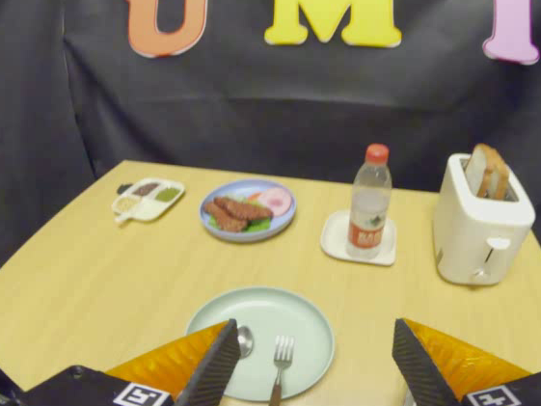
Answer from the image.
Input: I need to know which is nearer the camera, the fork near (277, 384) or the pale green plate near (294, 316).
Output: the fork
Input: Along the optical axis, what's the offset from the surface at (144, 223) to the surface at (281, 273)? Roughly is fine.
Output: about -15cm
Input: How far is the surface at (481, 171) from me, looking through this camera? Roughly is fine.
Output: about 40cm
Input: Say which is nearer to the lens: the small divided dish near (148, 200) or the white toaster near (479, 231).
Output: the white toaster
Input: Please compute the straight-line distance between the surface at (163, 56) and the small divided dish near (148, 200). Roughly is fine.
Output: about 47cm
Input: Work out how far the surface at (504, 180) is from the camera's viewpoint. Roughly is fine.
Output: about 36cm
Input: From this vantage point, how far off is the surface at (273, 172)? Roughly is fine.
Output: about 88cm
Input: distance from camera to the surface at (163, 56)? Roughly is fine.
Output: about 76cm
